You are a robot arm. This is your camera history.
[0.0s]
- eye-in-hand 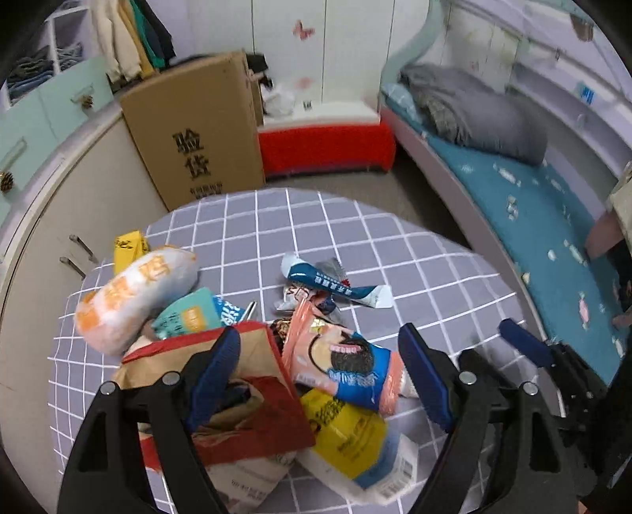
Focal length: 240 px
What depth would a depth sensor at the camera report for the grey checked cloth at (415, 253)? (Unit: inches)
9.4

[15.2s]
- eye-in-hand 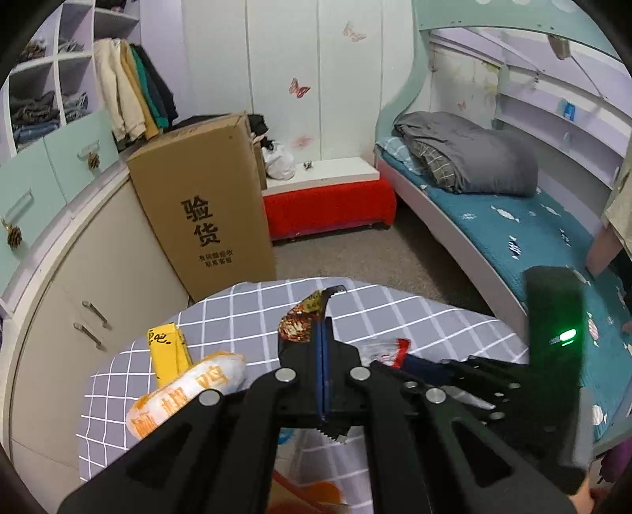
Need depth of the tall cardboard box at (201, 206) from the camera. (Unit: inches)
31.5

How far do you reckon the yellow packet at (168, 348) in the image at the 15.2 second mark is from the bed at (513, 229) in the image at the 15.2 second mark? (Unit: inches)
49.4

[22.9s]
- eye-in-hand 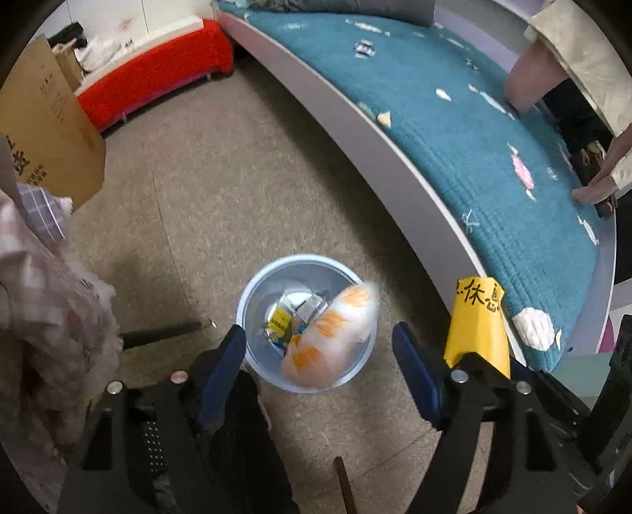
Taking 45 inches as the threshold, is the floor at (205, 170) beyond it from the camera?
No

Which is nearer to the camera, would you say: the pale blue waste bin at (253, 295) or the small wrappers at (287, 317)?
pale blue waste bin

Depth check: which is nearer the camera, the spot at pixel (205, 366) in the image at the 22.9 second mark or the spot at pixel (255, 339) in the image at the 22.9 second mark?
spot at pixel (205, 366) in the image at the 22.9 second mark

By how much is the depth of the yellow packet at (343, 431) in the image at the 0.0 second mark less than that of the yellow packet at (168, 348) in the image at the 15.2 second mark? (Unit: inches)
3.5

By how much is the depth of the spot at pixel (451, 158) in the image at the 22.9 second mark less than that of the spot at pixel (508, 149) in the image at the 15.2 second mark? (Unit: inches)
24.0

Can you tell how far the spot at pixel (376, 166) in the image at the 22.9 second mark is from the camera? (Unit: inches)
17.3

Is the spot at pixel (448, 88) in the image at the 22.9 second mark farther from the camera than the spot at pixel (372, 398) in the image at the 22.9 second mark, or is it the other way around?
spot at pixel (372, 398) in the image at the 22.9 second mark

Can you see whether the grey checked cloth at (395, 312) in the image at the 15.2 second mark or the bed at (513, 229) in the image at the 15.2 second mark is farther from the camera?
bed

